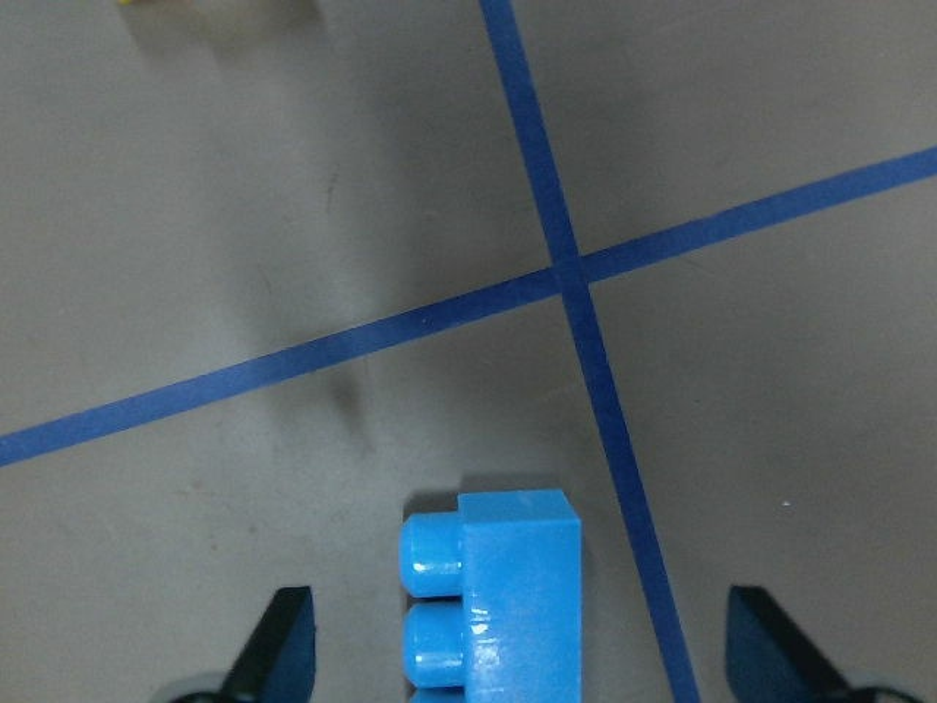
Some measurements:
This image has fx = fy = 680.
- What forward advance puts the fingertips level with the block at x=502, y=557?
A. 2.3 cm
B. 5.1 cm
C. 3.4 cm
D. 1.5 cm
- B
